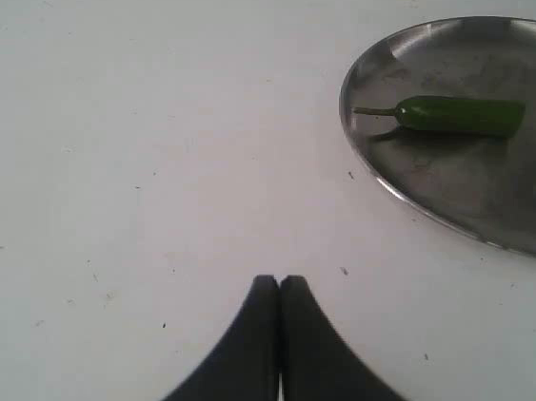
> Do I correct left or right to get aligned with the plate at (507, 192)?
Right.
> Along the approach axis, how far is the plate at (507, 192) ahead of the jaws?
Around 0.173 m.
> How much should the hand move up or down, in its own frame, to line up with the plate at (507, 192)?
Down 0.036 m.
